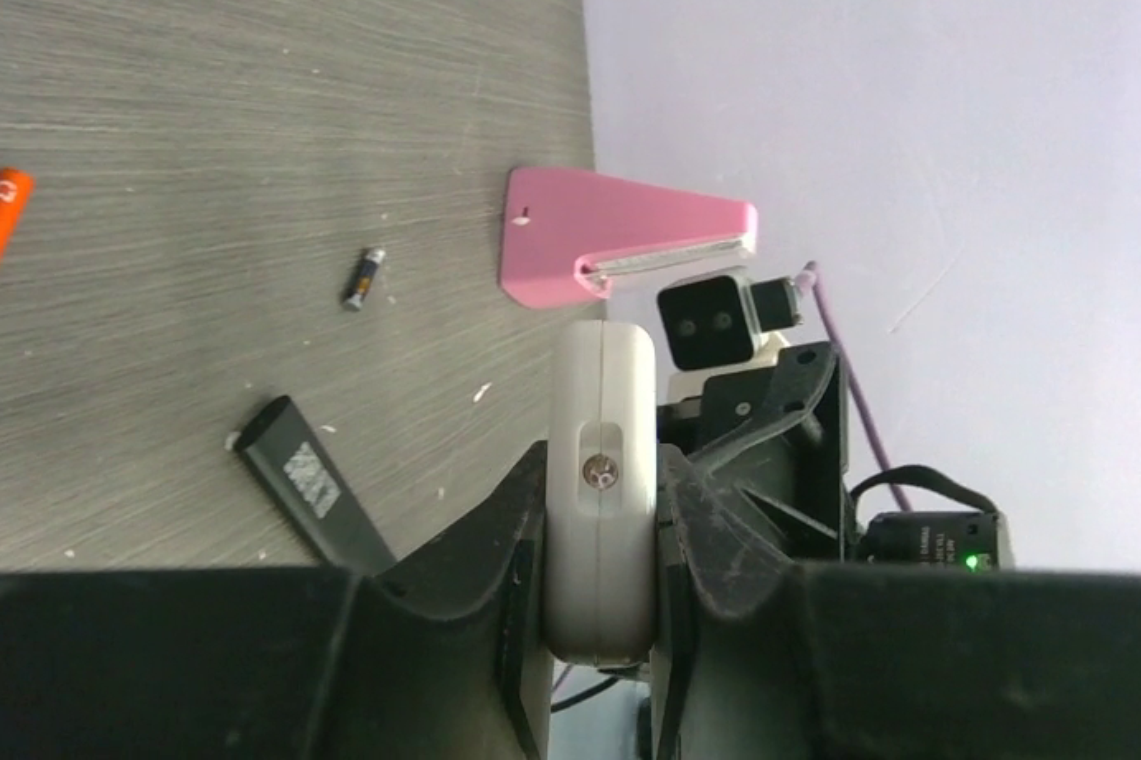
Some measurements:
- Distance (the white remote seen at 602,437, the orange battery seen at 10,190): 26 centimetres
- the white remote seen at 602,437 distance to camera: 11 centimetres
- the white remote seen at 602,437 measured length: 5 centimetres
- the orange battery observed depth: 24 centimetres
